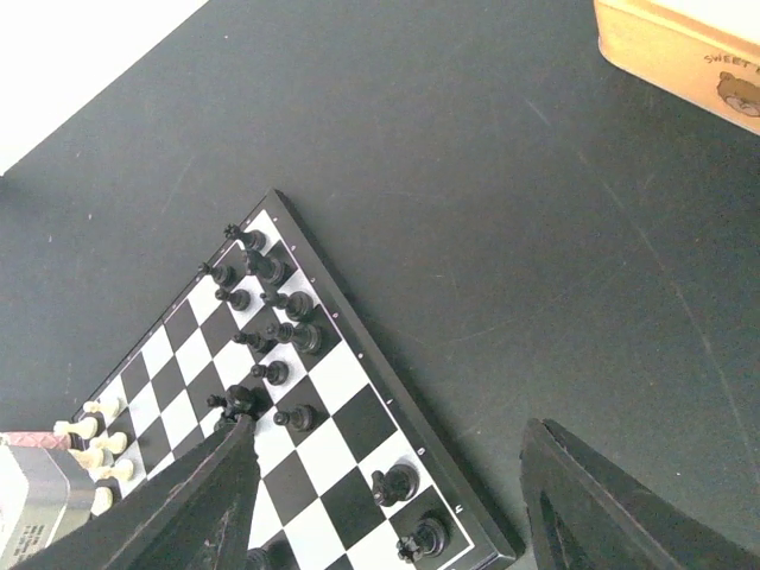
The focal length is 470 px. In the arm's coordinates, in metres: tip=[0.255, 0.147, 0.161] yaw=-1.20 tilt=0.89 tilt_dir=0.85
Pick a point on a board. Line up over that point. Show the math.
Board: pixel (317, 517)
Going straight down, the gripper lands at: (545, 440)
Error right in the picture ≈ -0.122 m
Error up in the picture ≈ -0.041 m
Picture right, in the arm's axes = (cos(yaw), sin(yaw)) = (cos(-1.20), sin(-1.20)) = (0.362, -0.932)
Picture up, in the arm's axes = (-sin(yaw), cos(yaw)) = (0.932, 0.362)
Move = error right * picture right + error up * picture up = -0.122 * (0.362, -0.932) + (-0.041) * (0.932, 0.362) = (-0.082, 0.099) m
Target = tip + move = (0.255, 0.147) + (-0.082, 0.099) = (0.173, 0.246) m
Length of the move = sqrt((-0.082)^2 + 0.099^2) = 0.129 m
Lined up before moving (within 0.02 m)? 0.129 >= 0.02, so no
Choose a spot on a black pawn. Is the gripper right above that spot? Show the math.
Black pawn: pixel (239, 299)
Going straight down, the gripper lands at: (545, 440)
Error right in the picture ≈ -0.191 m
Error up in the picture ≈ 0.092 m
Picture right, in the arm's axes = (cos(yaw), sin(yaw)) = (cos(-1.20), sin(-1.20)) = (0.362, -0.932)
Picture up, in the arm's axes = (-sin(yaw), cos(yaw)) = (0.932, 0.362)
Move = error right * picture right + error up * picture up = -0.191 * (0.362, -0.932) + 0.092 * (0.932, 0.362) = (0.017, 0.211) m
Target = tip + move = (0.255, 0.147) + (0.017, 0.211) = (0.272, 0.358) m
Length of the move = sqrt(0.017^2 + 0.211^2) = 0.212 m
Lined up (within 0.02 m)? 0.212 >= 0.02, so no
